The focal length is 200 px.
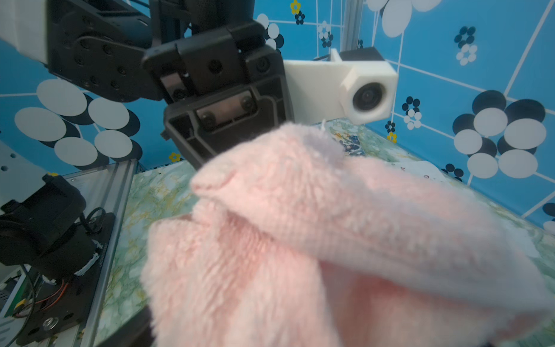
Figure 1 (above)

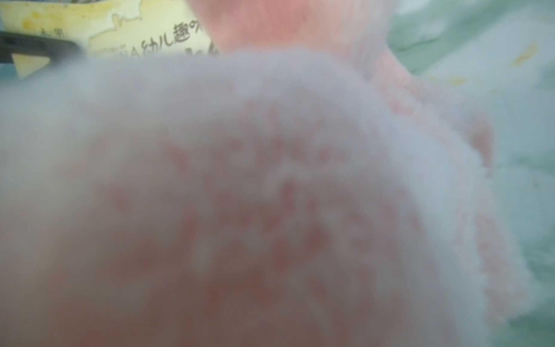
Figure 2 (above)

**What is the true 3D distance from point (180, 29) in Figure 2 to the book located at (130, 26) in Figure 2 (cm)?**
It's about 3.8 cm.

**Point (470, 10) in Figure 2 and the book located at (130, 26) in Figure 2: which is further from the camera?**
Probably the book located at (130, 26) in Figure 2.

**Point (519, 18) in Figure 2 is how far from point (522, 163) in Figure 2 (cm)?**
Looks like 5.3 cm.

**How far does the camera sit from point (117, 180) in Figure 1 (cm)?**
54.9 cm, roughly.

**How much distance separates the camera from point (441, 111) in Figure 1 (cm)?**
46.6 cm.

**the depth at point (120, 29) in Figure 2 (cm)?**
About 13.6 cm from the camera.

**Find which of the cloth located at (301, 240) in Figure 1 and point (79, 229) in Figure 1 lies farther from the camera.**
Point (79, 229) in Figure 1 lies farther out.

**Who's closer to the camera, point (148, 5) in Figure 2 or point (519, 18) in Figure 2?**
Point (519, 18) in Figure 2, I think.

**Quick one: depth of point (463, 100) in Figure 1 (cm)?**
I'd say 42.1 cm.

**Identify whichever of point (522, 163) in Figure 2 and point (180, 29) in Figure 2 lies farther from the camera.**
Probably point (180, 29) in Figure 2.

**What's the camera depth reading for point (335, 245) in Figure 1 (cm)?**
Around 4.4 cm.

